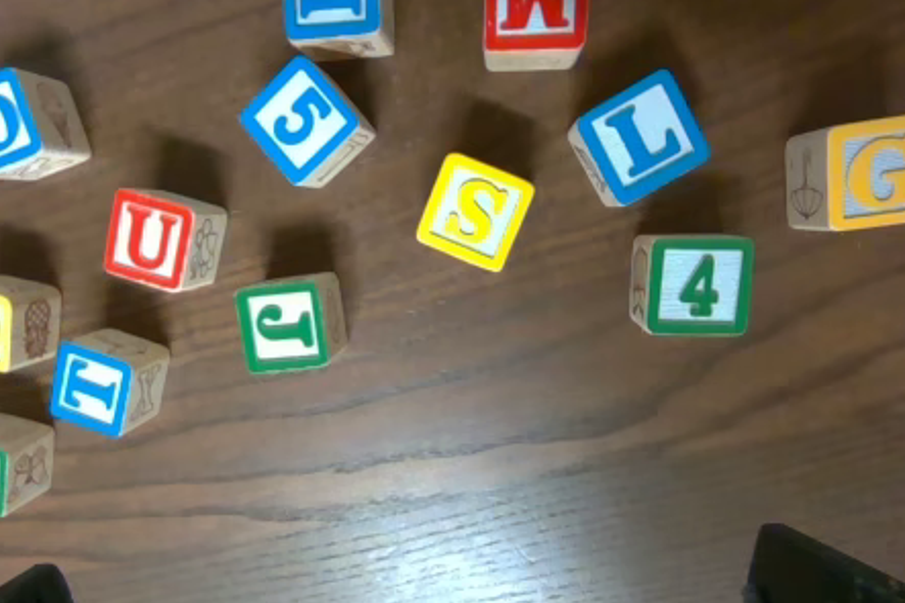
Q1. Does nudging the yellow-faced cube seen at (481, 199) toward the left edge of the picture mean closing in on the red-framed cube seen at (166, 227) sideways?
A1. Yes

Q2. Exchanging the red-framed cube seen at (166, 227) with the yellow-faced cube seen at (481, 199), does the red-framed cube seen at (166, 227) travel toward the image's left or right side?
A2. Right

